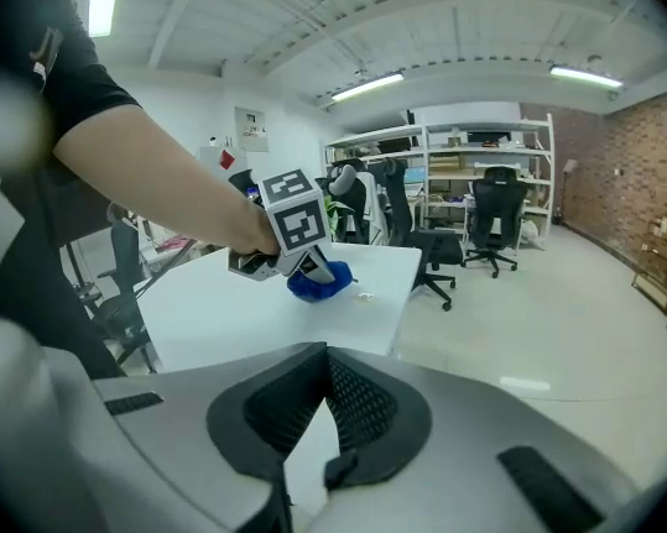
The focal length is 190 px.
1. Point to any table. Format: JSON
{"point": [224, 302]}
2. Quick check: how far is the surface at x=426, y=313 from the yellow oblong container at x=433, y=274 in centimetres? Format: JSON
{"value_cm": null}
